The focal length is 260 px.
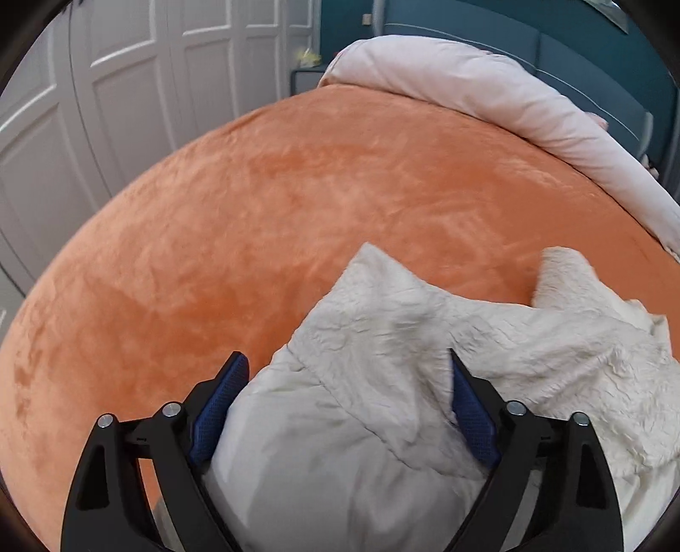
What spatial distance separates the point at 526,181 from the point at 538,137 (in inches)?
14.44

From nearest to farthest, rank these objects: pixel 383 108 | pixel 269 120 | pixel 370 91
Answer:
1. pixel 269 120
2. pixel 383 108
3. pixel 370 91

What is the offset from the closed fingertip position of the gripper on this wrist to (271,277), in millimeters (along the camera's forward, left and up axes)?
(31, 44, 40)

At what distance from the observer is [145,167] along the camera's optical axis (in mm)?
680

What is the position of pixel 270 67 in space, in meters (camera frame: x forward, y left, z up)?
(0.989, 0.384, 1.160)

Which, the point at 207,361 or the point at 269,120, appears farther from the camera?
the point at 269,120

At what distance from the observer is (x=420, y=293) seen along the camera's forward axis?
121 millimetres

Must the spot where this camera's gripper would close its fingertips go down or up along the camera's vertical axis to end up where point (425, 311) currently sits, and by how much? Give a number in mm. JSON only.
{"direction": "up", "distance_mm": 23}

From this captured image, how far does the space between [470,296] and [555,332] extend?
75mm

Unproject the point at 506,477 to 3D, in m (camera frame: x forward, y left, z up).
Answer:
(0.041, -0.039, -0.046)

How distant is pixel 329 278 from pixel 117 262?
174mm

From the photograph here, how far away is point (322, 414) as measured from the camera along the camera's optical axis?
0.287 ft

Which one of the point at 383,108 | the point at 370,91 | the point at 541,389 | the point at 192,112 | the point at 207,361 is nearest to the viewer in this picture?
the point at 541,389

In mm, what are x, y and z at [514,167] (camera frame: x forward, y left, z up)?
(341, -292, 200)

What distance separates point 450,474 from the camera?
76 mm

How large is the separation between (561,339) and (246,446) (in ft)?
0.463

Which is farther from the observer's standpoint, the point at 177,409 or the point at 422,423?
the point at 422,423

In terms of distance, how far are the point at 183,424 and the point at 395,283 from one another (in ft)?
0.355

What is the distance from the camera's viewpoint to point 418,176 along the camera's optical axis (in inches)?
10.46

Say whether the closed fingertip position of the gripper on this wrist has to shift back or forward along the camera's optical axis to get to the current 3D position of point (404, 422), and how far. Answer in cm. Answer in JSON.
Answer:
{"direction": "back", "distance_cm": 4.2}

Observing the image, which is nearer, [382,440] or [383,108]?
[382,440]

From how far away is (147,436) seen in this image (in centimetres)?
5.2

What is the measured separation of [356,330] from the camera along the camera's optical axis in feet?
0.368

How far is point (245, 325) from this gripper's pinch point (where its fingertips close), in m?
0.056

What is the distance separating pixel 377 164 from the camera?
0.273 m

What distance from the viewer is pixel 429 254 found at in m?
0.190

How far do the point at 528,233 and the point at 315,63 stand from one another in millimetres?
1704
